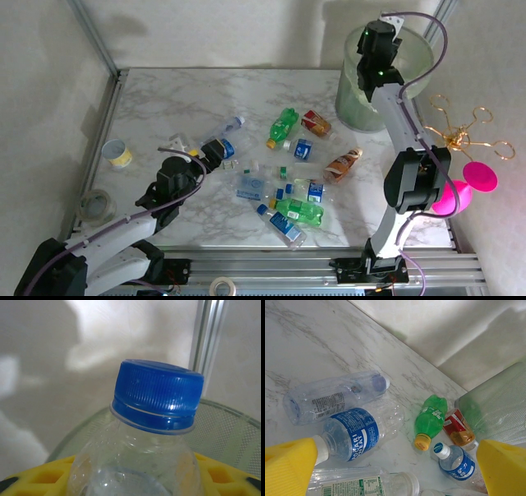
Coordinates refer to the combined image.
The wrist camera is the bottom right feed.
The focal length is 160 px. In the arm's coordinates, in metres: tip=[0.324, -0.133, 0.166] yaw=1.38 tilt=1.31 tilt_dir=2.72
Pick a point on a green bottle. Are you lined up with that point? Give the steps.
Green bottle: at (430, 418)
Going straight down, the gripper lands at: (328, 478)
Gap right in the picture ~ 0.183 m
Gap up in the picture ~ 0.150 m
Picture right, in the arm's axes = (cos(yaw), sin(yaw)) = (cos(1.38), sin(1.38)) = (0.190, 0.982)
Picture up, in the arm's axes = (-sin(yaw), cos(yaw)) = (-0.982, 0.190)
Move = gap right * picture right + gap up * picture up = 0.183 * (0.190, 0.982) + 0.150 * (-0.982, 0.190) = (-0.113, 0.208) m
Target = tip + move = (0.324, -0.133) + (-0.113, 0.208) = (0.211, 0.075) m
Length of the move = sqrt((-0.113)**2 + 0.208**2) = 0.237 m
Lined up (within 0.02 m)? 0.237 >= 0.02, so no
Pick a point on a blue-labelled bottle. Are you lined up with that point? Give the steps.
Blue-labelled bottle: at (352, 432)
Going straight down, the gripper lands at: (328, 478)
Gap right in the picture ~ 0.012 m
Gap up in the picture ~ 0.050 m
Picture right, in the arm's axes = (cos(yaw), sin(yaw)) = (cos(1.38), sin(1.38)) = (0.190, 0.982)
Picture up, in the arm's axes = (-sin(yaw), cos(yaw)) = (-0.982, 0.190)
Move = gap right * picture right + gap up * picture up = 0.012 * (0.190, 0.982) + 0.050 * (-0.982, 0.190) = (-0.047, 0.021) m
Target = tip + move = (0.324, -0.133) + (-0.047, 0.021) = (0.277, -0.112) m
Length of the move = sqrt((-0.047)**2 + 0.021**2) = 0.051 m
Lined up (within 0.02 m)? 0.051 >= 0.02, so no
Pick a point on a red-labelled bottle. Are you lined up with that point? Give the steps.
Red-labelled bottle: at (458, 428)
Going straight down, the gripper lands at: (328, 478)
Gap right in the picture ~ 0.308 m
Gap up in the picture ~ 0.176 m
Picture right, in the arm's axes = (cos(yaw), sin(yaw)) = (cos(1.38), sin(1.38)) = (0.190, 0.982)
Picture up, in the arm's axes = (-sin(yaw), cos(yaw)) = (-0.982, 0.190)
Move = gap right * picture right + gap up * picture up = 0.308 * (0.190, 0.982) + 0.176 * (-0.982, 0.190) = (-0.114, 0.336) m
Target = tip + move = (0.324, -0.133) + (-0.114, 0.336) = (0.210, 0.203) m
Length of the move = sqrt((-0.114)**2 + 0.336**2) = 0.355 m
Lined up (within 0.02 m)? 0.355 >= 0.02, so no
